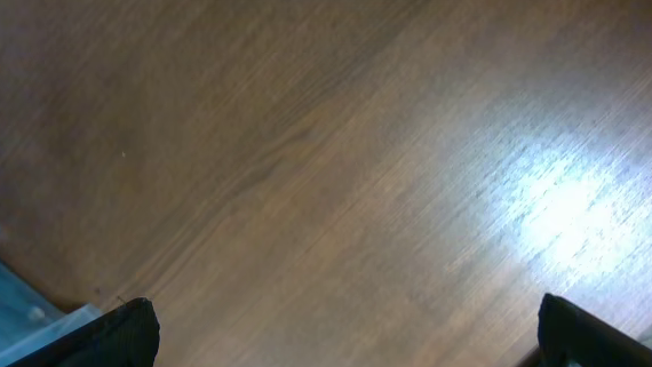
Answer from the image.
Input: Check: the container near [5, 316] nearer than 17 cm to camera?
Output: nope
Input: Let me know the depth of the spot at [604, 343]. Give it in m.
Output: 0.070 m
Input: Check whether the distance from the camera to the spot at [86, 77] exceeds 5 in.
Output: yep
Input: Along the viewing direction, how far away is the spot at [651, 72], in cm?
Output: 32.7 cm
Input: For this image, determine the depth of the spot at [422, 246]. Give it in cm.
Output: 34.7 cm
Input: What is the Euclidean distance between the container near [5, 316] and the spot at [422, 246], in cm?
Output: 36.5 cm
